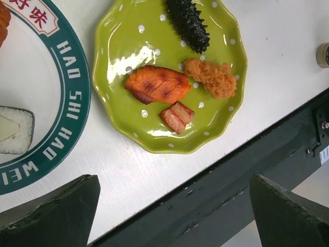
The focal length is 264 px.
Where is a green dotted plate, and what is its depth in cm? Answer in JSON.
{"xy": [122, 49], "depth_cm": 27.8}
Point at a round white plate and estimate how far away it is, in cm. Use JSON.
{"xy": [70, 91], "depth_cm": 26.0}
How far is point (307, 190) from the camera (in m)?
0.502
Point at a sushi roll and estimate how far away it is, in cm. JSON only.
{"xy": [5, 128], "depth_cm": 22.8}
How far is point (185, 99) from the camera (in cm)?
32.7
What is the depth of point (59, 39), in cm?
24.4
